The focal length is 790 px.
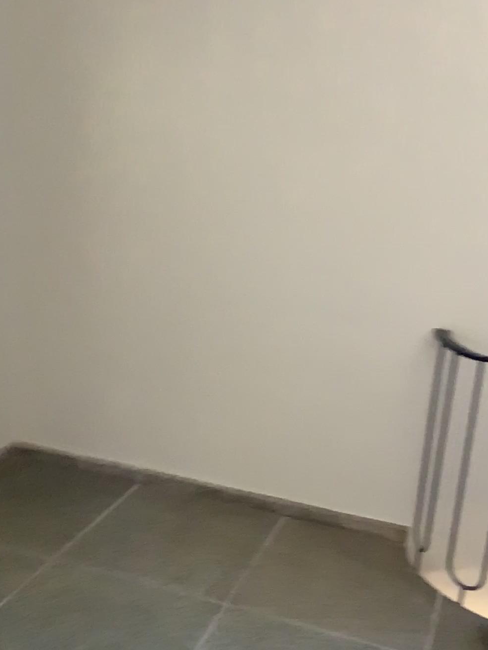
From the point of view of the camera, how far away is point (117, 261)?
10.8 ft

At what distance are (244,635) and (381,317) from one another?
4.11ft

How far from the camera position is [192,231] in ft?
10.3

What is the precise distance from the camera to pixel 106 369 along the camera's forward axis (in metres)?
3.43

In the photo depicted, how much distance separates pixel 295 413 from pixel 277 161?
992 mm

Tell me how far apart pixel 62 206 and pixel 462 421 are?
1.84 metres

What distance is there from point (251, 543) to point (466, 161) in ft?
5.36

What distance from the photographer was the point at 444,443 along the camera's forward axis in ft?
9.74

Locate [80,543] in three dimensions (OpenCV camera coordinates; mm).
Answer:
(-616, 825, 2952)

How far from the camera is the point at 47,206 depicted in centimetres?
335

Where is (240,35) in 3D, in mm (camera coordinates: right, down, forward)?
(-12, -1040, 2908)

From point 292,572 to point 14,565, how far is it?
998mm

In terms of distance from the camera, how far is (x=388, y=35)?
273cm

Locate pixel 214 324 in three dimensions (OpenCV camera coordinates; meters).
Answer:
(-0.12, 0.00, 3.21)

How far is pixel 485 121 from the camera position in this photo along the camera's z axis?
269 cm

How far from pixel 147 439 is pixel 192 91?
1455 mm

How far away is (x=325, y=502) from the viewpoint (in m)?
3.22

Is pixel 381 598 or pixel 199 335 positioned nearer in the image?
pixel 381 598

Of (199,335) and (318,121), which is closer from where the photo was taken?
(318,121)

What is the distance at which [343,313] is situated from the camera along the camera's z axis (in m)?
3.01
